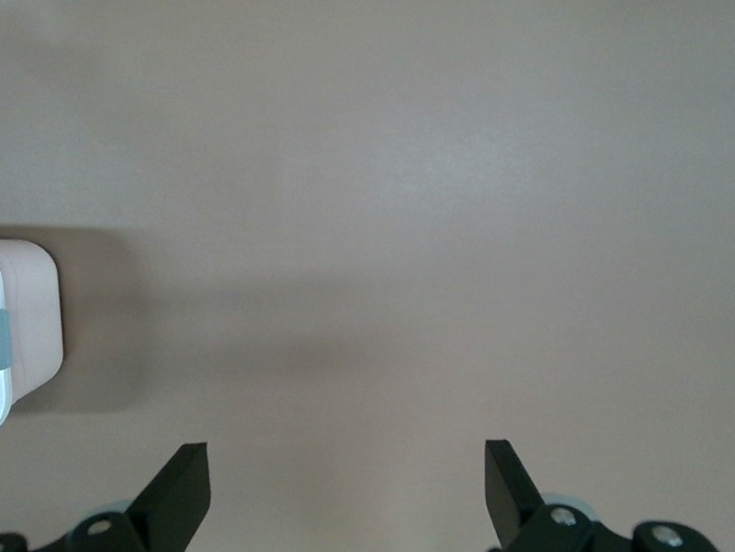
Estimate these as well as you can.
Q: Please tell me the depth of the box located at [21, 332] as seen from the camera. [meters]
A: 0.535 meters
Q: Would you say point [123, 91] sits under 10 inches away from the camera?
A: No
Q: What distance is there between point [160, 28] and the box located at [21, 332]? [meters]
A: 0.403 meters
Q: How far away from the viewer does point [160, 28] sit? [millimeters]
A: 596 millimeters
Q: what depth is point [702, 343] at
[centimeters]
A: 63.4 centimeters
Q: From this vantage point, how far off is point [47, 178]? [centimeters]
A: 62.4 centimeters
